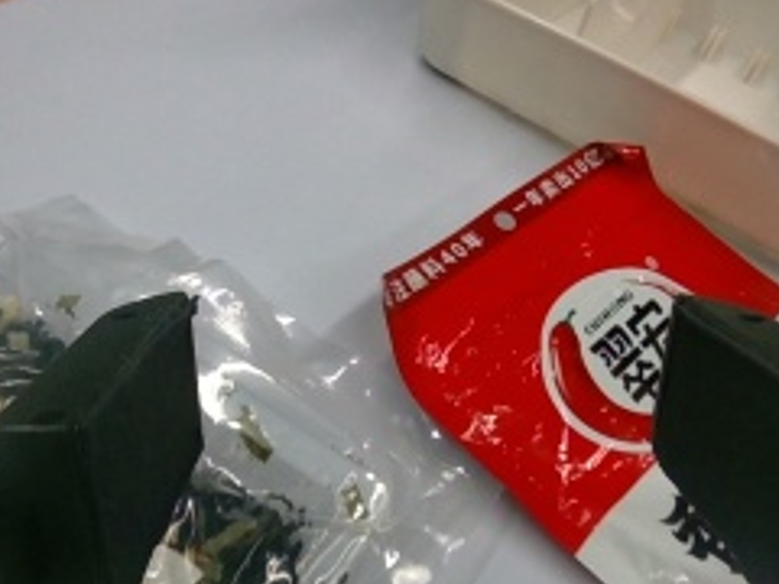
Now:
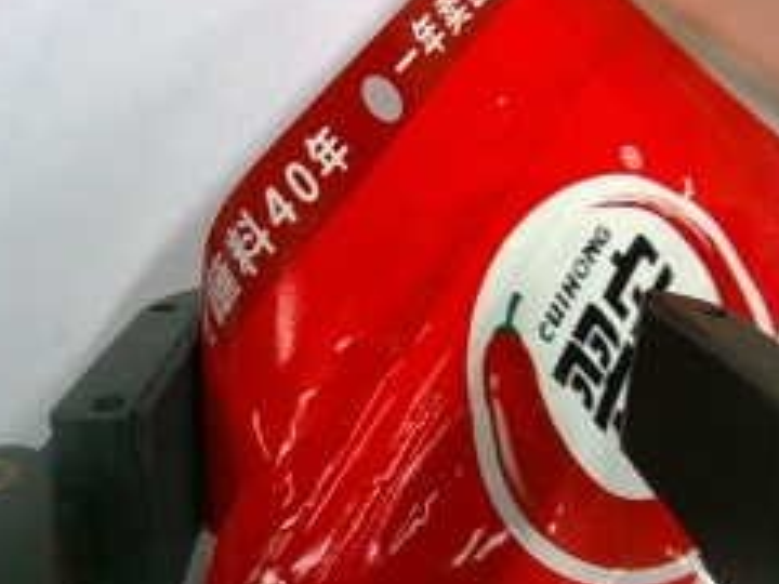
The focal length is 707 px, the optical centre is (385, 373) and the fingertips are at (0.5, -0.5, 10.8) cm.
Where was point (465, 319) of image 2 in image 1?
[542, 316]
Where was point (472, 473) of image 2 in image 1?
[538, 378]
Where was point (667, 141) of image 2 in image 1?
[675, 257]
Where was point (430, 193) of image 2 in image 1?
[527, 261]
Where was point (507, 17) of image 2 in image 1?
[581, 194]
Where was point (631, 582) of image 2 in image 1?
[624, 448]
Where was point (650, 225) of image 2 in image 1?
[659, 295]
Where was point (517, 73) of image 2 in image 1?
[585, 216]
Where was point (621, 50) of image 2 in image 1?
[652, 213]
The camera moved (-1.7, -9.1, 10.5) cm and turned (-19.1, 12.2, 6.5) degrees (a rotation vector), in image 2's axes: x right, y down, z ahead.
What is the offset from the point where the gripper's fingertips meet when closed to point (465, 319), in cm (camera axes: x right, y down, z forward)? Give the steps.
Same point in image 1: (542, 316)
Lens distortion: small
Corrected for the turn = (542, 316) rotated by (19.1, -12.2, -6.5) degrees = (373, 56)
Disparity in y = 56 - 319 = -263 px
Pixels from centre = 56 - 373 = -317 px
Depth = (focal length * move down - pixels from centre * move ahead) / disparity = (707 * (-9.1) - (-317) * 10.5) / (-263) = (-6433.7 - (-3328.5)) / (-263) = -3105.2 / (-263) = 11.8 cm
Right of the camera = (x - centre x) * depth / focal length = (465 - 385) * 11.8 / 707 = 1.3 cm
Down from the camera = (y - centre y) * depth / focal length = (319 - 373) * 11.8 / 707 = -0.9 cm
Offset = (right, down, depth) - fingertips = (1.3, -0.9, 11.8) - (0.5, -0.5, 10.8) = (0.8, -0.4, 1.0) cm
Between the fingers? maybe
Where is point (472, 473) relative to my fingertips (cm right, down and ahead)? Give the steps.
Same point in image 1: (538, 378)
Lens distortion: small
Corrected for the turn = (538, 378) rotated by (19.1, -12.2, -6.5) degrees = (374, 126)
Disparity in y = 126 - 473 = -347 px
Pixels from centre = 126 - 373 = -247 px
Depth = (focal length * move down - pixels from centre * move ahead) / disparity = (707 * (-9.1) - (-247) * 10.5) / (-347) = (-6433.7 - (-2593.5)) / (-347) = -3840.2 / (-347) = 11.1 cm
Right of the camera = (x - centre x) * depth / focal length = (472 - 385) * 11.1 / 707 = 1.4 cm
Down from the camera = (y - centre y) * depth / focal length = (473 - 373) * 11.1 / 707 = 1.6 cm
Offset = (right, down, depth) - fingertips = (1.4, 1.6, 11.1) - (0.5, -0.5, 10.8) = (0.9, 2.1, 0.3) cm
Between the fingers? no
